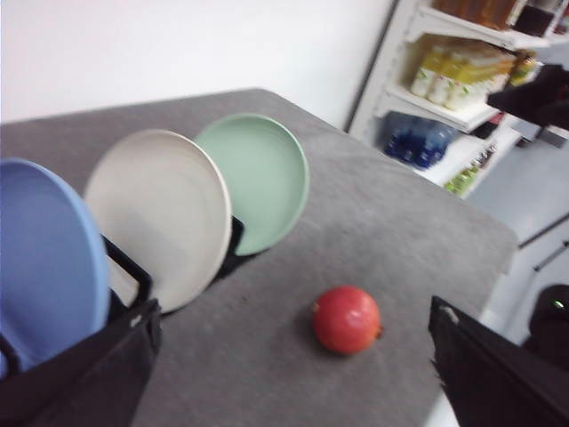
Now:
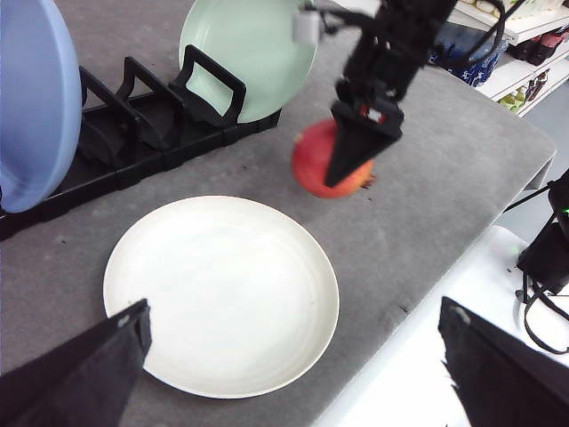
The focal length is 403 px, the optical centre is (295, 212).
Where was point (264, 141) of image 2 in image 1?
[260, 267]
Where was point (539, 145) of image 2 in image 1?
[504, 238]
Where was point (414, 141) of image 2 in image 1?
[395, 249]
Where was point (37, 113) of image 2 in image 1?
[60, 291]
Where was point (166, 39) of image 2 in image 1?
hidden
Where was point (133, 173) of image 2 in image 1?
hidden
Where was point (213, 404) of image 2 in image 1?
out of view
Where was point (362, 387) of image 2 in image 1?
out of view
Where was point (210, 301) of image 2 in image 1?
out of view
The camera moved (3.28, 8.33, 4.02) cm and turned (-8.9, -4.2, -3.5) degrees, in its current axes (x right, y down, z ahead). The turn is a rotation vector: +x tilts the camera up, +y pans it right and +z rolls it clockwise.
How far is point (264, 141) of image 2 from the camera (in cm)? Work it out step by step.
Match in image 1: (260, 267)
Lens distortion: small
Corrected for the turn = (260, 267) rotated by (8.9, 4.2, 3.5) degrees = (288, 203)
Parallax in y = 203 - 141 = 62 px
Pixels from centre = 203 - 212 = -9 px
Depth = (focal length · move down - pixels from centre · move ahead) / parallax = (403 · 8.33 - (-9) · 4.02) / 62 = (3356.99 - (-36.18)) / 62 = 3393.17 / 62 = 54.7 cm
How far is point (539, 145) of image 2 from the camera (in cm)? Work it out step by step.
Match in image 1: (504, 238)
Lens distortion: small
Corrected for the turn = (504, 238) rotated by (8.9, 4.2, 3.5) degrees = (543, 189)
Parallax in y = 189 - 145 = 44 px
Pixels from centre = 189 - 212 = -23 px
Depth = (focal length · move down - pixels from centre · move ahead) / parallax = (403 · 8.33 - (-23) · 4.02) / 44 = (3356.99 - (-92.46)) / 44 = 3449.45 / 44 = 78.4 cm
